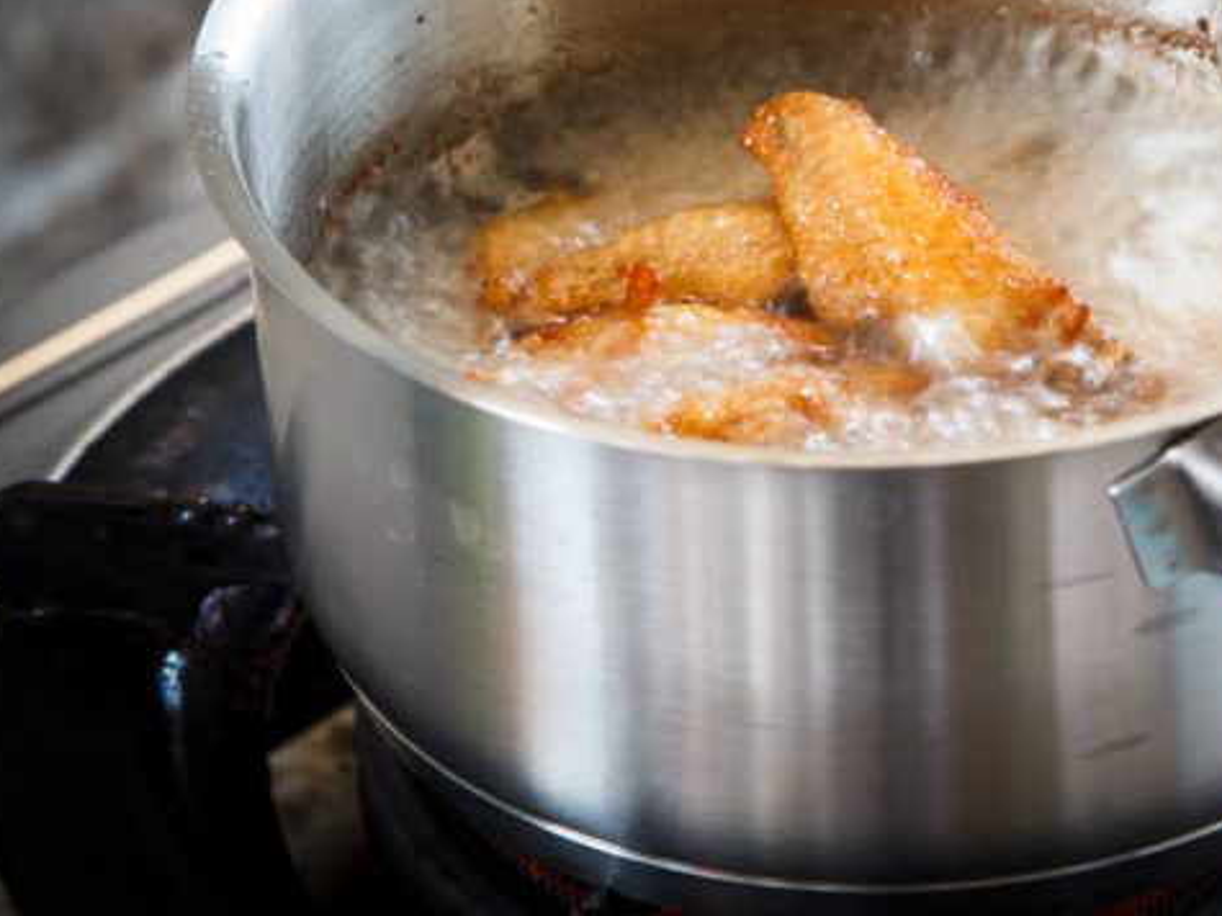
Query: What would you say the width of the breaded chicken piece located at x=901, y=240 is?
Result: I'd say 2.5 cm.
